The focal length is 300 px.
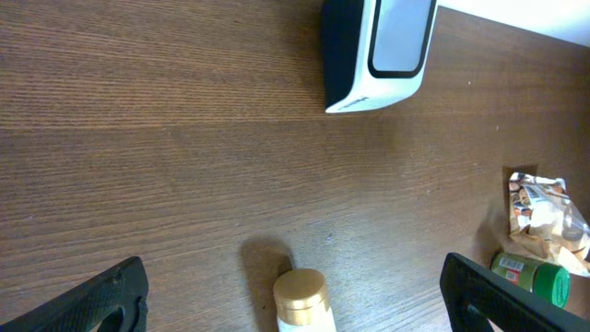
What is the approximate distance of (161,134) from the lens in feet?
0.76

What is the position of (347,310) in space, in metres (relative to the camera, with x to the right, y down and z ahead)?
(0.058, 0.163, 0.338)

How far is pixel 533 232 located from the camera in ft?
1.66

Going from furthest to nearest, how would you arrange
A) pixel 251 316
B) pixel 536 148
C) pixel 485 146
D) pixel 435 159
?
pixel 536 148, pixel 485 146, pixel 435 159, pixel 251 316

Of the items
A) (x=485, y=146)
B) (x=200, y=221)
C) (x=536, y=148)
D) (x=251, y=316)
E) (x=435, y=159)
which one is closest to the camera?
(x=200, y=221)

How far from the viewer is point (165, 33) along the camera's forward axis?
231 millimetres

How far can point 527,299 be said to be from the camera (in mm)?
67

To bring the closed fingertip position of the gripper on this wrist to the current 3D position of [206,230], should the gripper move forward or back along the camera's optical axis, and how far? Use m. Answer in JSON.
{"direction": "forward", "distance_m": 0.157}

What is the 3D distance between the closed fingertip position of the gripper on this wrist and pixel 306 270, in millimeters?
206

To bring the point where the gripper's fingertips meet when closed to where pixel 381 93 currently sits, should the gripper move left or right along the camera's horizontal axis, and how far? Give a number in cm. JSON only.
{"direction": "right", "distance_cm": 8.0}

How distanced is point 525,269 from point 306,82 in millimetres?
456

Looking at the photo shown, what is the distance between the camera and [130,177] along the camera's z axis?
0.22m

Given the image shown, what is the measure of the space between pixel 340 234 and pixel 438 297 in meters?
0.22

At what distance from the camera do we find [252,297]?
27.6cm

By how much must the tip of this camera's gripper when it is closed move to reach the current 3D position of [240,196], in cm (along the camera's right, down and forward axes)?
(-4.9, -0.7, 17.2)

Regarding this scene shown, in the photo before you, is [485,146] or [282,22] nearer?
[282,22]

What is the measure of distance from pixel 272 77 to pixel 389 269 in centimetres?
26.9

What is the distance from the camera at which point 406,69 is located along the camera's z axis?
277 millimetres

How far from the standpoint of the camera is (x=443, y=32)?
0.42m

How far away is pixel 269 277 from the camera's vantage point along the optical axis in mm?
285

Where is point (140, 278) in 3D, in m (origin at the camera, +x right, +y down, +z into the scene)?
(-0.048, 0.035, 0.092)

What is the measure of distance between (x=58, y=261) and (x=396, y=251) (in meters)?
0.34

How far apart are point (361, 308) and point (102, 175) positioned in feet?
0.99

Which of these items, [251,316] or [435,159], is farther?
[435,159]

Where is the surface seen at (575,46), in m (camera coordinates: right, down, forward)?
(0.630, -0.270, 0.669)

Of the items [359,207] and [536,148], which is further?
[536,148]

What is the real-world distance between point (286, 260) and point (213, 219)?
3.40 inches
